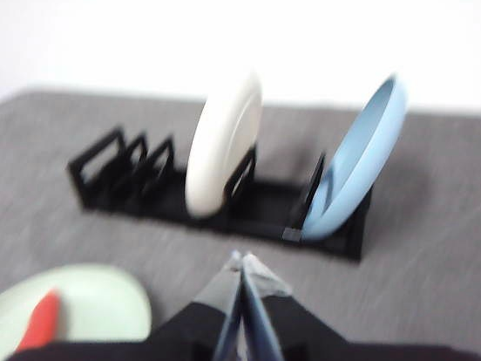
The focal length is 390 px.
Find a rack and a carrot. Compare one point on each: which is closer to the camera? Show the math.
Rack: pixel (258, 213), depth ≈ 53.3 cm
Carrot: pixel (40, 322), depth ≈ 39.9 cm
Depths: 39.9 < 53.3
Answer: carrot
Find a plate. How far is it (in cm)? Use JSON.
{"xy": [88, 309], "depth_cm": 43.6}
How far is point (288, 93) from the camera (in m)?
0.813
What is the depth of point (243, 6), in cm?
73.7
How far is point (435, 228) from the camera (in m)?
0.488
